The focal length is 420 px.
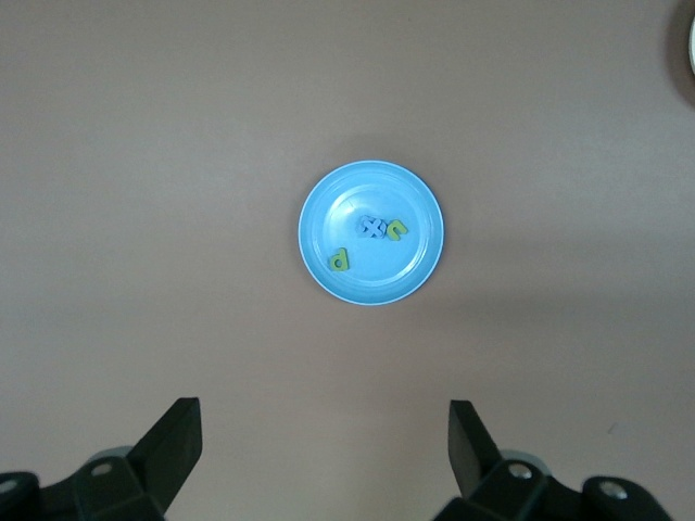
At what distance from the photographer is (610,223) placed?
1.902 ft

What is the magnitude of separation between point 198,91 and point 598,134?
554 millimetres

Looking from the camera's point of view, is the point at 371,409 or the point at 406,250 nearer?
the point at 406,250

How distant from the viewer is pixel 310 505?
66.7cm

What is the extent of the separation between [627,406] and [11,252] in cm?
95.2

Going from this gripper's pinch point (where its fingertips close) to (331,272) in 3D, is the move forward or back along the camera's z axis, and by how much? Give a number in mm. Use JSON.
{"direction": "forward", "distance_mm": 439}

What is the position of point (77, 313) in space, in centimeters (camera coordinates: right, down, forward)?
(-42.1, 7.4, 64.3)

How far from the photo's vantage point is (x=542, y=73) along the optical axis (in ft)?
1.831

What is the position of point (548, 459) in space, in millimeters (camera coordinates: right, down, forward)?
(300, 295, 632)

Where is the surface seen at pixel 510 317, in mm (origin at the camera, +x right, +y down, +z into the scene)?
(231, 75, 606)

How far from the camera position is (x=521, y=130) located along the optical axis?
22.43 inches

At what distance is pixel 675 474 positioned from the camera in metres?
0.624

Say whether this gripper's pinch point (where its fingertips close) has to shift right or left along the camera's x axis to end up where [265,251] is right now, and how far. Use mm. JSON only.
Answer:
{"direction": "left", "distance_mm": 114}

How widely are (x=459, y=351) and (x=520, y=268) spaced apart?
5.80 inches

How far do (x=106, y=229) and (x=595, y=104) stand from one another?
0.713 m

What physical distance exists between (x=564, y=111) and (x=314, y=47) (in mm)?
349

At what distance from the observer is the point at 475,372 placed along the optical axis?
2.034 feet

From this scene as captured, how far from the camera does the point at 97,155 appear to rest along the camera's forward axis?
607mm

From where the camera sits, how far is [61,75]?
59.4 cm

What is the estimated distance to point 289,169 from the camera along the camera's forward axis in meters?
0.596

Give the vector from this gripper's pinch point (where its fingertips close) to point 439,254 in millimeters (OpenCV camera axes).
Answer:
(131, -77, 414)

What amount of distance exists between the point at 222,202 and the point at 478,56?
1.333ft

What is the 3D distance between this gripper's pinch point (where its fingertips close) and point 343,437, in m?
0.524

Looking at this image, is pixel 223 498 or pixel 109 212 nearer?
pixel 109 212
